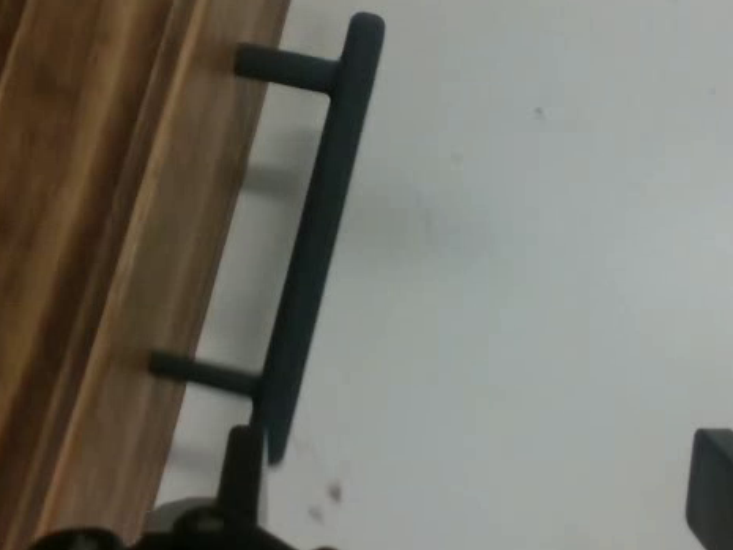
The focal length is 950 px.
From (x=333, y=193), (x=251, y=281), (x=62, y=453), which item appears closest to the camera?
(x=62, y=453)

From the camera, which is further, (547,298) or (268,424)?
(547,298)

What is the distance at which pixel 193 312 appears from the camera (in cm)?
39.3

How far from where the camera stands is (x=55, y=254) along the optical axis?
280 mm

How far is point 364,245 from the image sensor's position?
0.428m

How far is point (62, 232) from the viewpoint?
283 mm

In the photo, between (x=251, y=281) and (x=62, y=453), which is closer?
(x=62, y=453)

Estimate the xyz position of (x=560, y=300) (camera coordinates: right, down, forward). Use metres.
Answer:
(0.083, 0.011, 0.417)

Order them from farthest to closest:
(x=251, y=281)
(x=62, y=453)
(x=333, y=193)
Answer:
(x=251, y=281) > (x=333, y=193) > (x=62, y=453)

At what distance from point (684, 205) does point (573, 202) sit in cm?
4.7

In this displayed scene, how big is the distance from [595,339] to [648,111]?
4.31 inches

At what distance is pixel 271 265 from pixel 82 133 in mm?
152

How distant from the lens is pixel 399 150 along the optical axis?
442mm

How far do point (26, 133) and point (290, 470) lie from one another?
183mm

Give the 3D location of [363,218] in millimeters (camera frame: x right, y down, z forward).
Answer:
(-1, -26, 432)

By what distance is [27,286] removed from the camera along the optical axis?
0.912ft

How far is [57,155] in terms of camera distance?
0.950ft

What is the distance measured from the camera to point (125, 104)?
29.4 cm

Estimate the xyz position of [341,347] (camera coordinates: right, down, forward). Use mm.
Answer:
(-11, 32, 415)

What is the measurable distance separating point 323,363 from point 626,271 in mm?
136

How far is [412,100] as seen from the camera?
44.9 cm

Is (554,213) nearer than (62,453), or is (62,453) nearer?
(62,453)

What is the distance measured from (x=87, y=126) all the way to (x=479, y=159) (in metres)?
0.201
